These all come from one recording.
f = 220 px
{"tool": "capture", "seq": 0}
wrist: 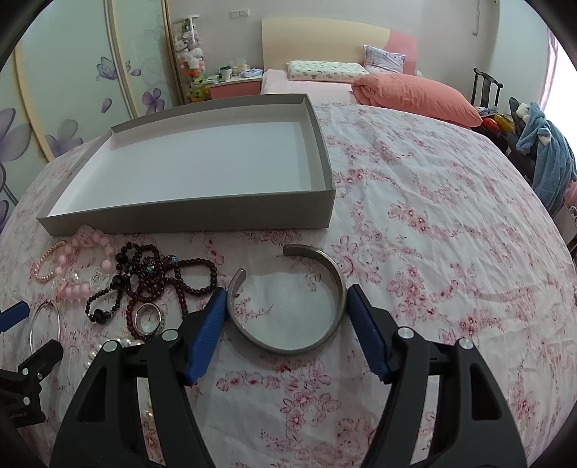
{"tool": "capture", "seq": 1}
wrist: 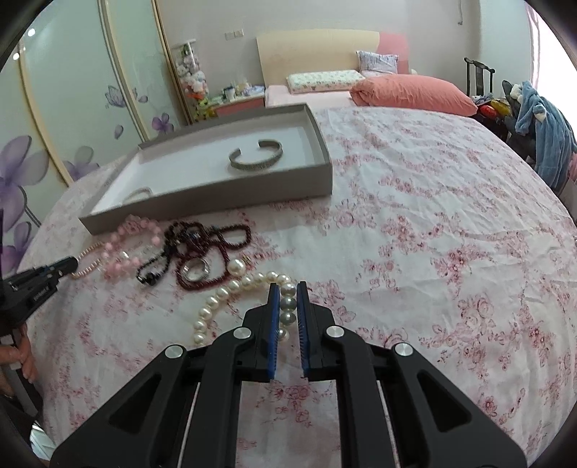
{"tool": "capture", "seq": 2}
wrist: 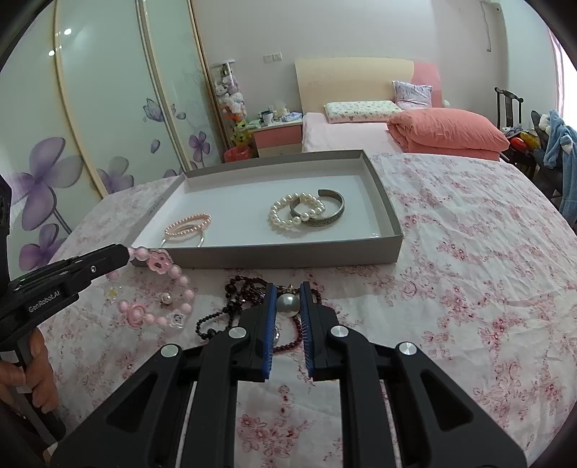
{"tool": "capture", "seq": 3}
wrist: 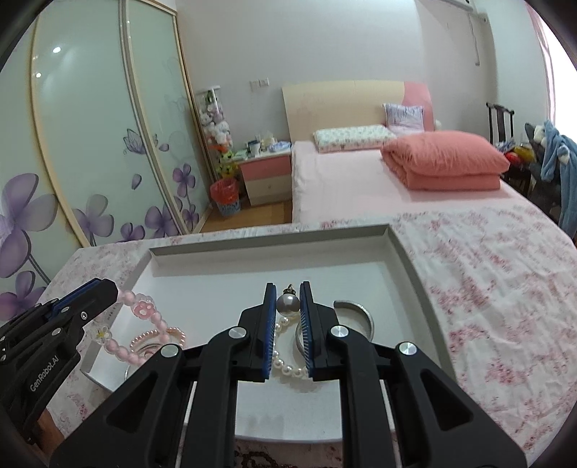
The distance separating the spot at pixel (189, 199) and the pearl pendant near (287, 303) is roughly one hundred eighty-five centimetres.
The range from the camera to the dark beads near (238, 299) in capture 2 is nineteen centimetres.
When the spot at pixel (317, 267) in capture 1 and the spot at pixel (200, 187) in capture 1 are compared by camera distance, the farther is the spot at pixel (200, 187) in capture 1.
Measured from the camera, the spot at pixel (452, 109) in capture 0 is seventy-nine centimetres away.
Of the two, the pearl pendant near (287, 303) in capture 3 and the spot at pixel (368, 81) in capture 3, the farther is the spot at pixel (368, 81) in capture 3.
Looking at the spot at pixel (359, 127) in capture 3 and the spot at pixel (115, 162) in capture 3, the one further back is the spot at pixel (359, 127) in capture 3.
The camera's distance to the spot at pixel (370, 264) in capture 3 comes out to twenty-four centimetres.
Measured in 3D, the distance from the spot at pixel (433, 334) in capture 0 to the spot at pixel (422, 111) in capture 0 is one hundred fifteen centimetres.
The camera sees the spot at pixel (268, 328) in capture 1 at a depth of eight centimetres.
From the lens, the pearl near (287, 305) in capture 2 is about twelve centimetres away.
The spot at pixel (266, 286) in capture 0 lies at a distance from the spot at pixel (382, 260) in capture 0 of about eight centimetres.
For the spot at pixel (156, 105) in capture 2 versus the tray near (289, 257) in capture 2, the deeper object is the spot at pixel (156, 105) in capture 2.
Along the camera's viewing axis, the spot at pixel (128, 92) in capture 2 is eighty-seven centimetres out.
